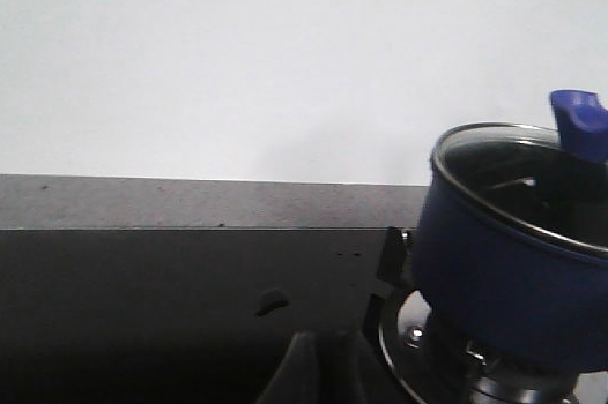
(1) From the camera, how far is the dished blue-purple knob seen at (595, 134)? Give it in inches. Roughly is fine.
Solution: I'd estimate 12 inches.
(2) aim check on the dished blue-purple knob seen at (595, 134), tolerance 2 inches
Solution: no
